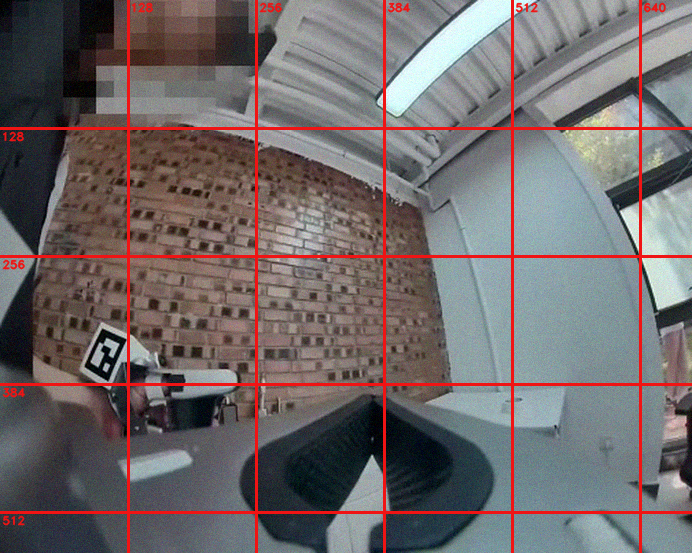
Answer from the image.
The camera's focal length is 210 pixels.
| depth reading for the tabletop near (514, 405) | 24 inches |
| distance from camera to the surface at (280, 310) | 39 inches |
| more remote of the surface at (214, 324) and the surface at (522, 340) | the surface at (522, 340) |
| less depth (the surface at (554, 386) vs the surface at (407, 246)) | the surface at (554, 386) |
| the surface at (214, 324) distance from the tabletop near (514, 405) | 53 inches |
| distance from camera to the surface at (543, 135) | 37 inches |
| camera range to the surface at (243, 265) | 39 inches |
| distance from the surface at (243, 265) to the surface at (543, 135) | 83 inches |
